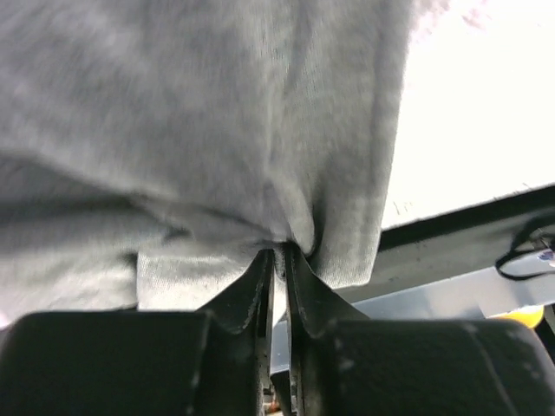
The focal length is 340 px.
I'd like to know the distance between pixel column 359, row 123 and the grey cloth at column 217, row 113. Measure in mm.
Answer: 48 millimetres.
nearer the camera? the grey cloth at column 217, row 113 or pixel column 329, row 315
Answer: Pixel column 329, row 315.
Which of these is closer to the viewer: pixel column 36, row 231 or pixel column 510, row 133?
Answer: Pixel column 36, row 231.
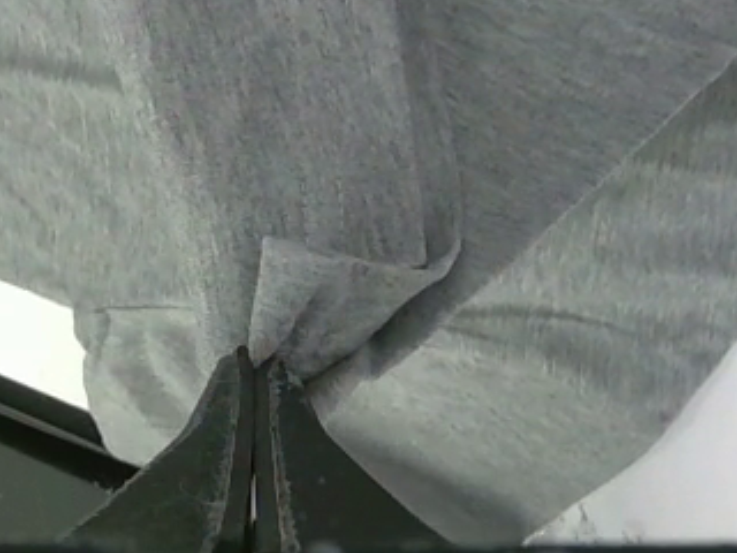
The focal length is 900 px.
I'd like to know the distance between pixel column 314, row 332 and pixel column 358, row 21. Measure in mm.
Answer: 91 millimetres.
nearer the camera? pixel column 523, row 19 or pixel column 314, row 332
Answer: Pixel column 314, row 332.
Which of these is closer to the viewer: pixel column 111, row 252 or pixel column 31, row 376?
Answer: Pixel column 111, row 252.
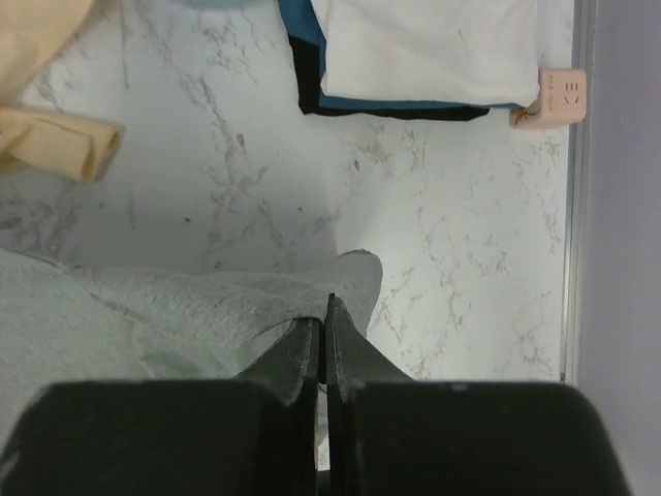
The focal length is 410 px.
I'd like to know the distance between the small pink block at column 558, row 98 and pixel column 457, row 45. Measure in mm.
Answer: 136 millimetres.
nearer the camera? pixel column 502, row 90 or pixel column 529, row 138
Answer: Pixel column 502, row 90.
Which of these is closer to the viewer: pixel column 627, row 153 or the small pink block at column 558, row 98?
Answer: The small pink block at column 558, row 98.
